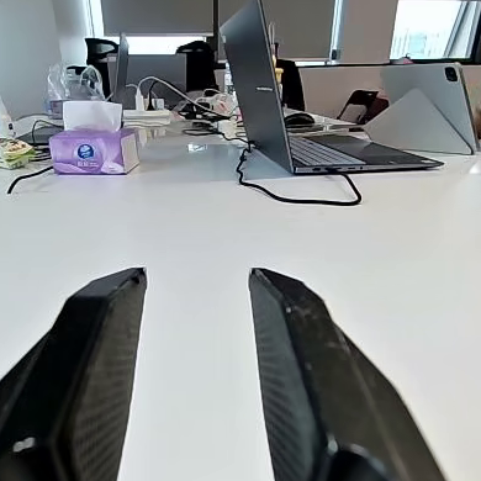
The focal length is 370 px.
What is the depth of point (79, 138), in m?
0.592
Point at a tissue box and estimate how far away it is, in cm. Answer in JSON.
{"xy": [80, 152], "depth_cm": 60.0}
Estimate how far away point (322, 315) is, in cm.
7.0
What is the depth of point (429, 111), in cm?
74.4
